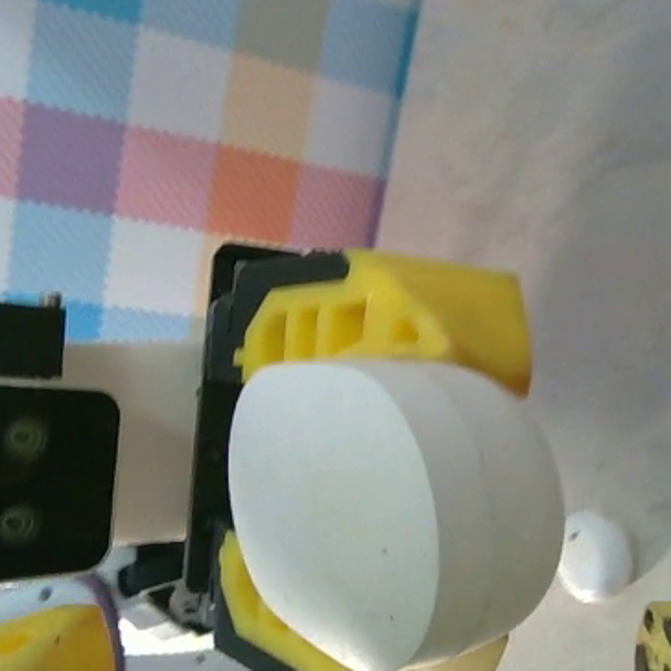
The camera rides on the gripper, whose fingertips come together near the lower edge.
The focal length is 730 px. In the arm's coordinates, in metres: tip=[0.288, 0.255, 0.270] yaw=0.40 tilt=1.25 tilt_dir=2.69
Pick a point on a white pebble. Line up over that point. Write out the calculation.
White pebble: pixel (596, 568)
Spot straight below the gripper: (380, 640)
Offset right in the picture: about -0.216 m, ignoring height (the point only appears right of the landing spot because of the viewpoint)
Offset up in the picture: about 0.026 m
Picture right, in the arm's axes = (cos(yaw), sin(yaw)) = (cos(0.40), sin(0.40)) = (0.921, 0.389)
Picture up, in the arm's axes = (-sin(yaw), cos(yaw)) = (-0.389, 0.921)
Move = offset right * picture right + offset up * picture up = -0.216 * (0.921, 0.389) + 0.026 * (-0.389, 0.921) = (-0.209, -0.060) m
Goal = tip + move = (0.288, 0.255) + (-0.209, -0.060) = (0.079, 0.195) m
Length of the move = sqrt((-0.209)^2 + (-0.060)^2) = 0.217 m
Lined up already (within 0.02 m)? 0.217 >= 0.02, so no
